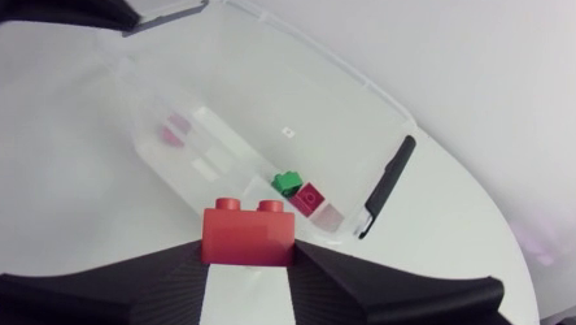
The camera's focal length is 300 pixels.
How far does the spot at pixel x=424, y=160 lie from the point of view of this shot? 54.7cm
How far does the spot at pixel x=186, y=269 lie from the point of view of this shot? 7.1cm
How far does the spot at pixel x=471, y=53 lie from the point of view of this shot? 46.1cm
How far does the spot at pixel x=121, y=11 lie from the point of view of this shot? 11.2cm
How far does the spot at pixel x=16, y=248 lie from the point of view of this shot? 22.0cm
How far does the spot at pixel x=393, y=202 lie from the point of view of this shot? 45.3cm
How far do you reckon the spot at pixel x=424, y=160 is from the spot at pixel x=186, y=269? 56.4cm
